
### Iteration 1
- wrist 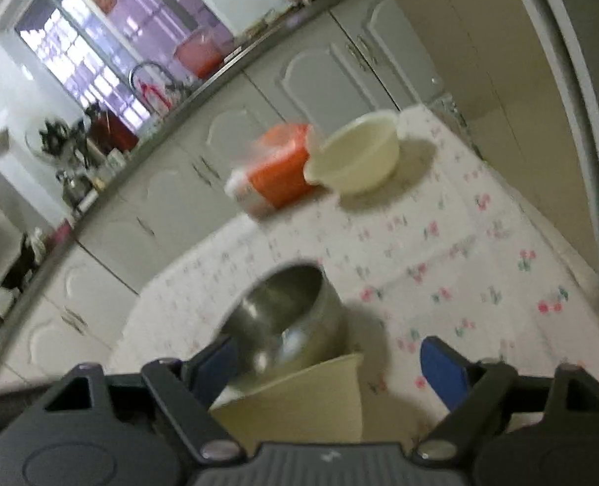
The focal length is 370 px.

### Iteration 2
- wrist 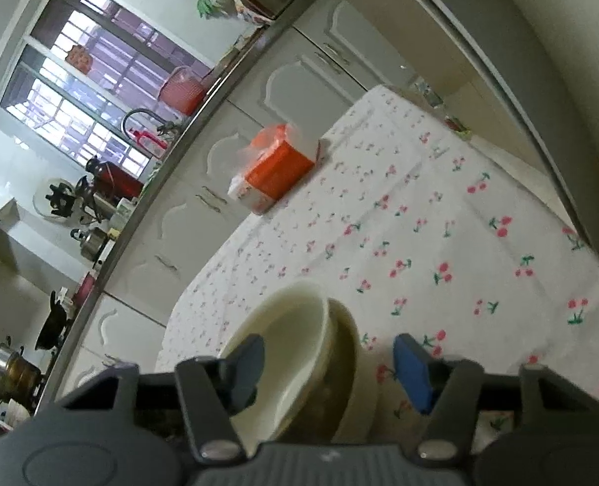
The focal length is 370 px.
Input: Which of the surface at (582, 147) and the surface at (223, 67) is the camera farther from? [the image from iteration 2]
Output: The surface at (223, 67).
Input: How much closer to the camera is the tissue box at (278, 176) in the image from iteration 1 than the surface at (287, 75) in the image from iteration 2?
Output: 0.841 m.
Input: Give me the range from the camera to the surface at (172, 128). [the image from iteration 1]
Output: 1.277 m.
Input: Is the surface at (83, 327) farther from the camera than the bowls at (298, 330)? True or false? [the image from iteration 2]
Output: True.
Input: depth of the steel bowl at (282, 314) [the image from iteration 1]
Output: 0.211 m.
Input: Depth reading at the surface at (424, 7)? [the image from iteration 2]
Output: 0.184 m.
